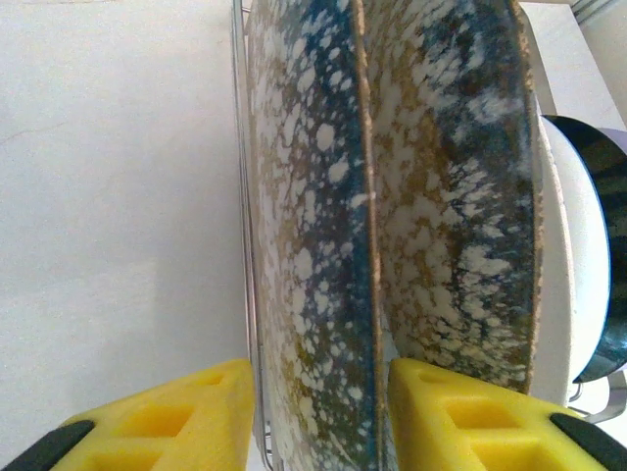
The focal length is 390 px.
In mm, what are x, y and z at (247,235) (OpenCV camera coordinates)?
(-56, 1, 322)

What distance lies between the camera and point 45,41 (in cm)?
29.3

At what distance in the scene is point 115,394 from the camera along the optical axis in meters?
0.256

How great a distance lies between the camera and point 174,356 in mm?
277

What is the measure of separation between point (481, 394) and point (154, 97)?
32.9 cm

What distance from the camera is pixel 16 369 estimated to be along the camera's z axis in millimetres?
238

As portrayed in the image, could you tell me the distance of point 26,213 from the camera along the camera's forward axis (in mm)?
260

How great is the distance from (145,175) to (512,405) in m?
0.296

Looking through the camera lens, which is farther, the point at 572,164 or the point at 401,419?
the point at 572,164

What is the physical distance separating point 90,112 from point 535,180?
322mm

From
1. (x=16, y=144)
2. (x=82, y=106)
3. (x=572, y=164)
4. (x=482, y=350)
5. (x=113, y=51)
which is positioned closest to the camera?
(x=482, y=350)

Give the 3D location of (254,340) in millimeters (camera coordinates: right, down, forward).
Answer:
(-47, 82, 302)

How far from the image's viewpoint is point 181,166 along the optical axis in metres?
0.313

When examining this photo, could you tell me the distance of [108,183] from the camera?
28.7 cm

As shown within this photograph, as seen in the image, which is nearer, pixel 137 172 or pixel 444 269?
pixel 444 269

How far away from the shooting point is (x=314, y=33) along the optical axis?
2.67 inches

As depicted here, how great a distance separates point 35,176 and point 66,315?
0.100m
